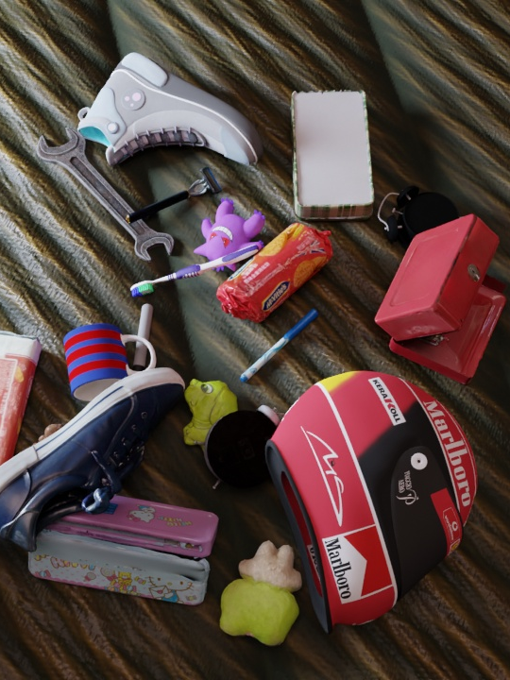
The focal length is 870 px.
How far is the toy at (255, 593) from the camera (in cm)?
101.7
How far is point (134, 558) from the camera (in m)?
0.990
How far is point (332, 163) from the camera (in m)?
1.236
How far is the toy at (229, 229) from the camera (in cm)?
119.4
